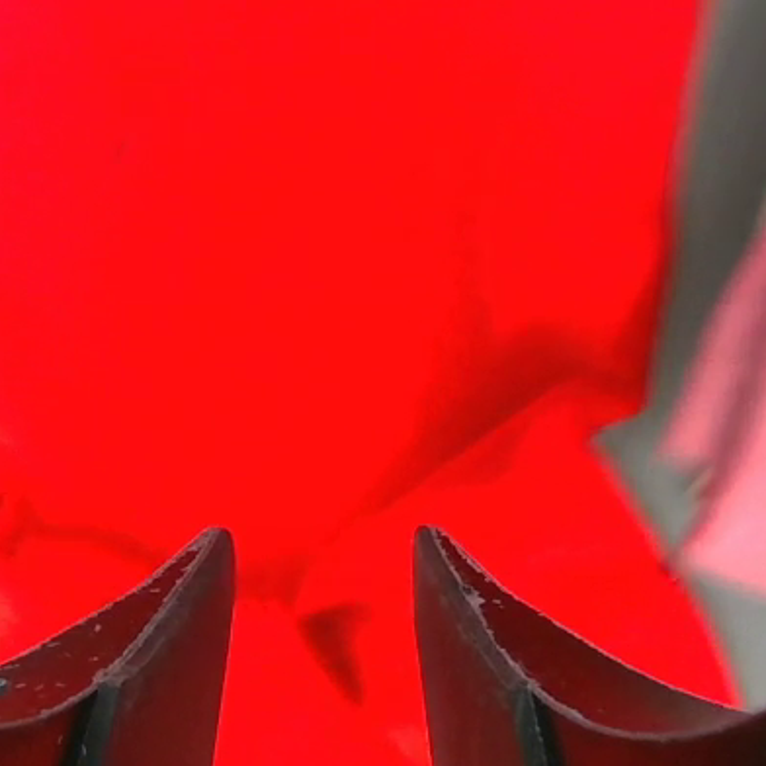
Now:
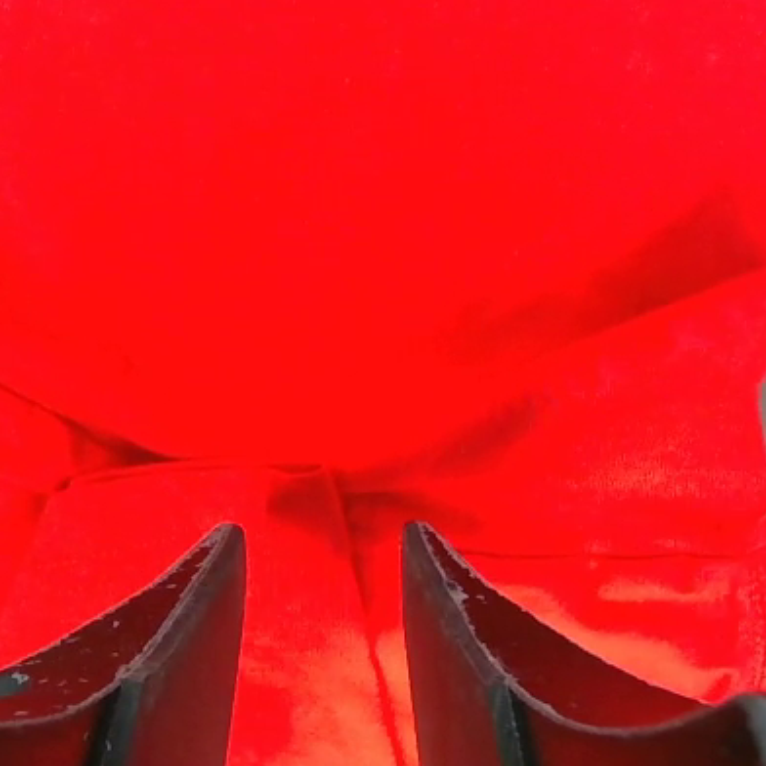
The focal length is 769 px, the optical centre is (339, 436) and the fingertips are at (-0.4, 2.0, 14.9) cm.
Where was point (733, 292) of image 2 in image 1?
[561, 395]
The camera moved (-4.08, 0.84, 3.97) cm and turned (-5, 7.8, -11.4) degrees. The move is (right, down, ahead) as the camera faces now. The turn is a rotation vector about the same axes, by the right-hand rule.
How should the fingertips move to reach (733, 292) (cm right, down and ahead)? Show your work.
Same point in image 1: (561, 395)
Lens distortion: small
Corrected for the turn = (561, 395) rotated by (5, -7.8, 11.4) degrees = (463, 363)
Shift in x = 463 - 733 = -270 px
Pixels from centre = 463 - 339 = 124 px
Depth = (focal length * move right - pixels from centre * move ahead) / shift = (769 * (-4.08) - 124 * 3.97) / (-270) = (-3137.52 - 492.28) / (-270) = -3629.8 / (-270) = 13.4 cm
Right of the camera = (x - centre x) * depth / focal length = (733 - 339) * 13.4 / 769 = 6.9 cm
Down from the camera = (y - centre y) * depth / focal length = (292 - 436) * 13.4 / 769 = -2.5 cm
Offset = (right, down, depth) - fingertips = (6.9, -2.5, 13.4) - (-0.4, 2.0, 14.9) = (7.3, -4.5, -1.5) cm
Would closing now pinch that exact spot? no
